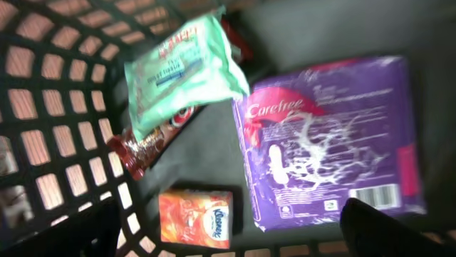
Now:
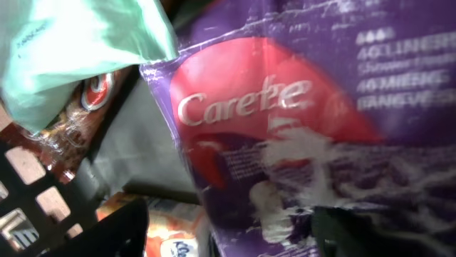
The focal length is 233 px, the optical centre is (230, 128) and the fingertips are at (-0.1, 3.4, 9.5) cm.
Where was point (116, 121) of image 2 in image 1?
[178, 139]
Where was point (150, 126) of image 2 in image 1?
[202, 141]
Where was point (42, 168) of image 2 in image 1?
[122, 169]
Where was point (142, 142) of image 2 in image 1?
[193, 152]
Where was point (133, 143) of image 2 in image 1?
[186, 153]
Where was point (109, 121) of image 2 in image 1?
[173, 139]
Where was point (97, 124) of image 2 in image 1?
[171, 138]
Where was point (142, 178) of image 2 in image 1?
[186, 177]
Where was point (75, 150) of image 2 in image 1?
[155, 153]
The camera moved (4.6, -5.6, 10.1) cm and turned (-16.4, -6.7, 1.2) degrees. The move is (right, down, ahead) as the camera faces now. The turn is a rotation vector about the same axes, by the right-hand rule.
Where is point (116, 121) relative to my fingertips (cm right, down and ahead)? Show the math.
In image 1: (178, 139)
Lens distortion: small
Corrected for the turn = (178, 139) rotated by (16.4, 6.7, -1.2) degrees = (205, 72)
Shift in x = 205 - 116 = 89 px
Pixels from centre = 205 - 230 = -25 px
Depth = (focal length * move right - pixels from centre * move ahead) / shift = (233 * 4.6 - (-25) * 10.1) / 89 = (1071.8 - (-252.5)) / 89 = 1324.3 / 89 = 14.9 cm
Right of the camera = (x - centre x) * depth / focal length = (116 - 230) * 14.9 / 233 = -7.3 cm
Down from the camera = (y - centre y) * depth / focal length = (121 - 128) * 14.9 / 233 = -0.4 cm
Offset = (right, down, depth) - fingertips = (-7.3, -0.4, 14.9) - (-0.1, 3.4, 9.5) = (-7.2, -3.8, 5.4) cm
Between the fingers? no
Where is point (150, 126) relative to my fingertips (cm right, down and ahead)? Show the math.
In image 1: (202, 141)
Lens distortion: small
Corrected for the turn = (202, 141) rotated by (16.4, 6.7, -1.2) degrees = (229, 74)
Shift in x = 229 - 150 = 79 px
Pixels from centre = 229 - 230 = -1 px
Depth = (focal length * move right - pixels from centre * move ahead) / shift = (233 * 4.6 - (-1) * 10.1) / 79 = (1071.8 - (-10.1)) / 79 = 1081.9 / 79 = 13.7 cm
Right of the camera = (x - centre x) * depth / focal length = (150 - 230) * 13.7 / 233 = -4.7 cm
Down from the camera = (y - centre y) * depth / focal length = (126 - 128) * 13.7 / 233 = -0.1 cm
Offset = (right, down, depth) - fingertips = (-4.7, -0.1, 13.7) - (-0.1, 3.4, 9.5) = (-4.6, -3.5, 4.2) cm
Between the fingers? no
